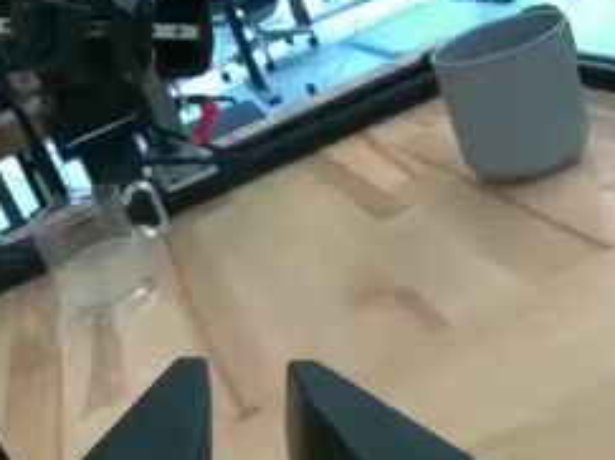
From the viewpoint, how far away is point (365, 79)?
2.928 feet

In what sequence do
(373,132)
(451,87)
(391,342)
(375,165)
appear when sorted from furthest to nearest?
(373,132), (375,165), (451,87), (391,342)

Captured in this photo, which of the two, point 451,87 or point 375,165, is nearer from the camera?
point 451,87

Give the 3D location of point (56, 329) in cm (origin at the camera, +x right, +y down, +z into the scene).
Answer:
(-19.1, 7.6, 60.8)

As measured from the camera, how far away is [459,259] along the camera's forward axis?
1.647ft

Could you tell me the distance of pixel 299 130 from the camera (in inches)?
31.40

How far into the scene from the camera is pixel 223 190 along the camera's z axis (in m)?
0.763

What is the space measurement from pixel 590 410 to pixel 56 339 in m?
0.415

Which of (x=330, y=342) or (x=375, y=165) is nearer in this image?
(x=330, y=342)

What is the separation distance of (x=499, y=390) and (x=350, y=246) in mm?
267

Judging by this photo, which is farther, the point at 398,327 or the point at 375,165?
the point at 375,165

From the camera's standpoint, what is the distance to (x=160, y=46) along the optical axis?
59.5 cm

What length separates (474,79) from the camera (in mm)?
538

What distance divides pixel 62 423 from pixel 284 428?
21.0 centimetres

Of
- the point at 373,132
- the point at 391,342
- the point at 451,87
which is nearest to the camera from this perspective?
the point at 391,342

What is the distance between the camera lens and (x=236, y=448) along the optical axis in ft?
1.071

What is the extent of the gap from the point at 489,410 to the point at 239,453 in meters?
0.096

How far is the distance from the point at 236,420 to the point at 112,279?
0.249 meters

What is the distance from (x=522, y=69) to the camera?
53.0cm

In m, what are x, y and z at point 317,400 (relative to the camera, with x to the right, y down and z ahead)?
(0.001, 0.019, 0.094)

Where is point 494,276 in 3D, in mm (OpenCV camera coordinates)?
(100, 26, 471)

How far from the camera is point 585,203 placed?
51.1cm

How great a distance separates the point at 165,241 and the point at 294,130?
0.594ft
